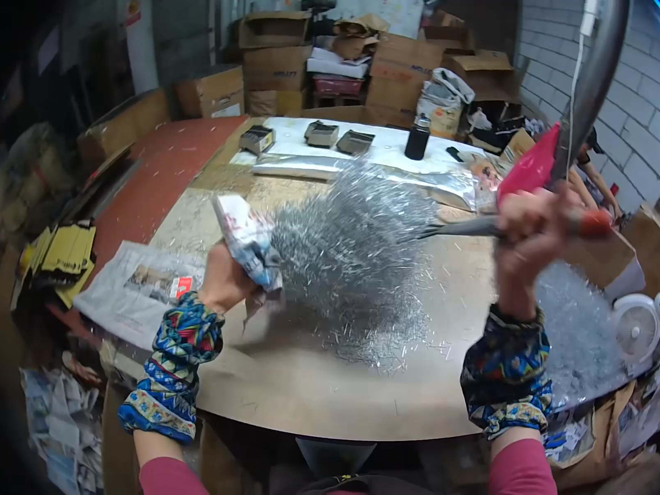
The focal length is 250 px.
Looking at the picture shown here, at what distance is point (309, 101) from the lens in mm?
2134

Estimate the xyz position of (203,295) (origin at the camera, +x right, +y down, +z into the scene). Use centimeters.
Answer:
(-16.8, 6.1, 30.2)

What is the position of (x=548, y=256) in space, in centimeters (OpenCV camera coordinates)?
(18.3, 0.7, 15.6)

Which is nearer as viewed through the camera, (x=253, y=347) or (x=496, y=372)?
(x=496, y=372)

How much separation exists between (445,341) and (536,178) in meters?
0.478

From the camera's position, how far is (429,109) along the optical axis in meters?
1.646

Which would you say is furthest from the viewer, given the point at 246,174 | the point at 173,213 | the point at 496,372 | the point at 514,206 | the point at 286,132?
the point at 286,132

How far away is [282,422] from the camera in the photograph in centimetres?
37.1

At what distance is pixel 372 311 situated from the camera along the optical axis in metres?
0.515

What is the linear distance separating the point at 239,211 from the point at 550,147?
72.0cm

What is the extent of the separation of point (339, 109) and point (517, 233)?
1.817 m

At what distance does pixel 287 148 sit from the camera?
893mm

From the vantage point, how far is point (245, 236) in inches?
11.59

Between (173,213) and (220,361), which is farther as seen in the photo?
(173,213)

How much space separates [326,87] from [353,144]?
147.7 cm

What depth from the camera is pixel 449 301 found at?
541mm

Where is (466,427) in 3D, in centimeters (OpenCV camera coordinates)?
(26.5, 36.5, 35.8)

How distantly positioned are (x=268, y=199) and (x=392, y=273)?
422mm

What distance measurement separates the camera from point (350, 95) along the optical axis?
1.997 m

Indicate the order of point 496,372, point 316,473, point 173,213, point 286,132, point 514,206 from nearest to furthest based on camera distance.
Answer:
point 514,206 < point 496,372 < point 316,473 < point 173,213 < point 286,132

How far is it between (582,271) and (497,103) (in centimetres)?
202.1

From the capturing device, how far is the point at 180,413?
0.821 ft

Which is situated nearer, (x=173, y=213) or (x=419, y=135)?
(x=173, y=213)
